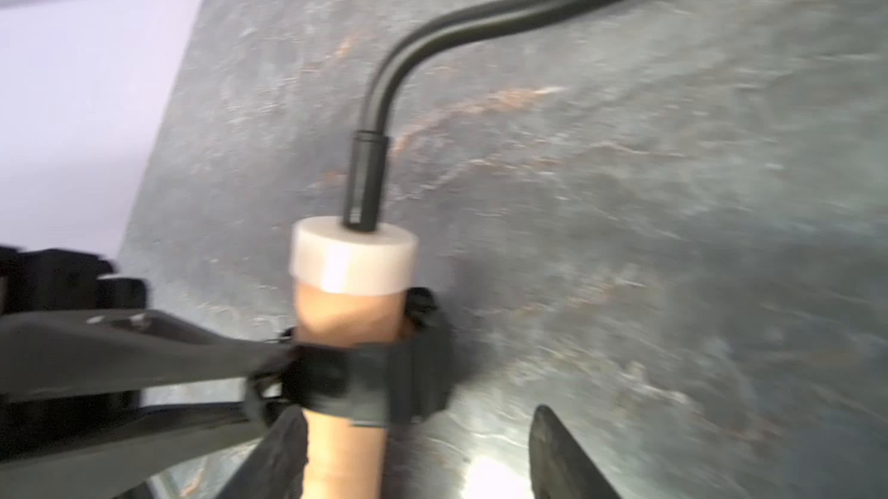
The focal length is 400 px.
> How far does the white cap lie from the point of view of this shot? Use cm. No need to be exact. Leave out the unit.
14
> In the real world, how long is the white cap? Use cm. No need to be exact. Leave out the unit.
4
